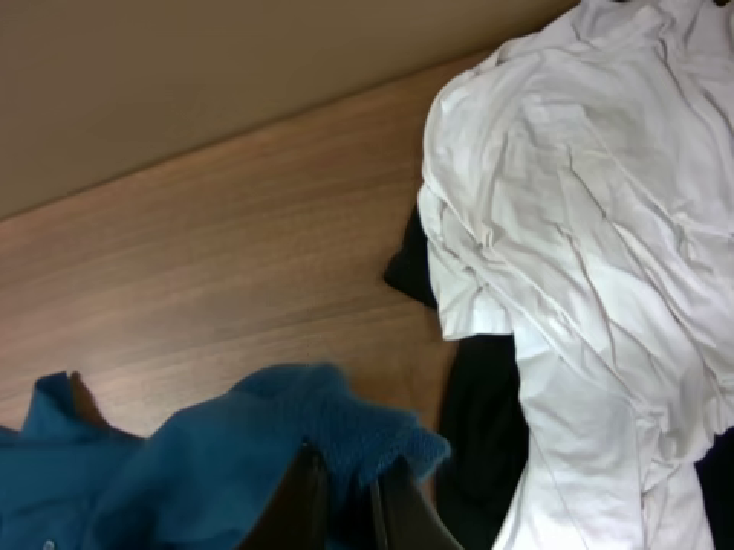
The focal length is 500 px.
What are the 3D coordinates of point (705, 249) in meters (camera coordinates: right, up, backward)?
(0.268, 0.020, -0.395)

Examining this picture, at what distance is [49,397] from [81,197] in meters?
0.241

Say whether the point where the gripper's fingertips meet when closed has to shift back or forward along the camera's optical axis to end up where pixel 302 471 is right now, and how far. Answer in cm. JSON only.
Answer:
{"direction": "back", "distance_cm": 2.1}

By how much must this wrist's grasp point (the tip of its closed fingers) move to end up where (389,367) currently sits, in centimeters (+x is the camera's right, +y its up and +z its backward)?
(2.2, -4.9, -35.3)

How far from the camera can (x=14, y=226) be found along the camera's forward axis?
0.611 m

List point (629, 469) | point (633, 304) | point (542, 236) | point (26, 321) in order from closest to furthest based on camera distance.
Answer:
point (629, 469), point (633, 304), point (542, 236), point (26, 321)

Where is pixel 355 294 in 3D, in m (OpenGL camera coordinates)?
(-0.011, -0.018, -0.476)

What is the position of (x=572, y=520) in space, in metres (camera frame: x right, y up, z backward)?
(0.153, -0.183, -0.371)

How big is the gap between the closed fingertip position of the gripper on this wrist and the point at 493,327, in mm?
344

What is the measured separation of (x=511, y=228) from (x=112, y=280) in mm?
432

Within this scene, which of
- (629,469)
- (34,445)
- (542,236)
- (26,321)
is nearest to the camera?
(629,469)

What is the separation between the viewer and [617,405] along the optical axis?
38.2cm

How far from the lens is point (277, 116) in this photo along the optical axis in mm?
552

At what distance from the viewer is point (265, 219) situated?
52.3 centimetres

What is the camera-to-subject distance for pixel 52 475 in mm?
468

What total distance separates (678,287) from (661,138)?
0.134 metres

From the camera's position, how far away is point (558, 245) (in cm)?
42.4

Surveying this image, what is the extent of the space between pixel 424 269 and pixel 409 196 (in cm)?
8.2

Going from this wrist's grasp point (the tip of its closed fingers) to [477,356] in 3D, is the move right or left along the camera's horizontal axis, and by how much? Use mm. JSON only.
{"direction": "right", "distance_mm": 96}

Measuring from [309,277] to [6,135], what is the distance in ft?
1.090

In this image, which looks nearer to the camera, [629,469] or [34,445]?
[629,469]

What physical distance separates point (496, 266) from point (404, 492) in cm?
37.5

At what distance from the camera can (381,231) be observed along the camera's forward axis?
0.487 meters

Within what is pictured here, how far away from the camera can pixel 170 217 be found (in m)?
0.554

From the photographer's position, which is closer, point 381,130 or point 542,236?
point 542,236

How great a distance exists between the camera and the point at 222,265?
52.1cm
